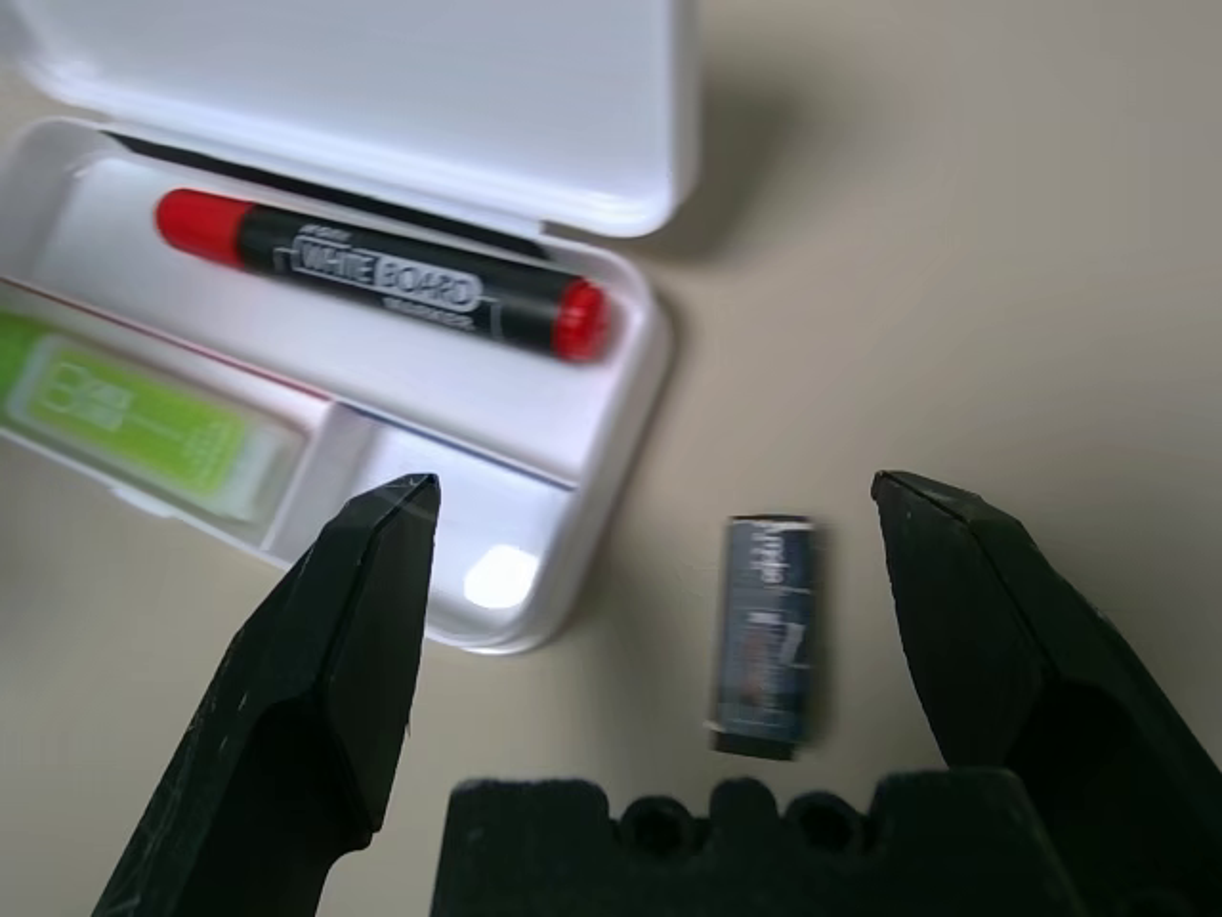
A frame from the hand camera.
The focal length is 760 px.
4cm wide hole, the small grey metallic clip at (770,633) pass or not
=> yes
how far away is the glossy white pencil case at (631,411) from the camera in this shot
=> 15.8cm, roughly.
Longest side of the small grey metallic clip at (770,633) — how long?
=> My estimate is 4.5cm.
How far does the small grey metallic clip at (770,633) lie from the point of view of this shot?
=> Its depth is about 13.4cm.
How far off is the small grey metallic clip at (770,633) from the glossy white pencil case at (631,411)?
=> approx 5.3cm
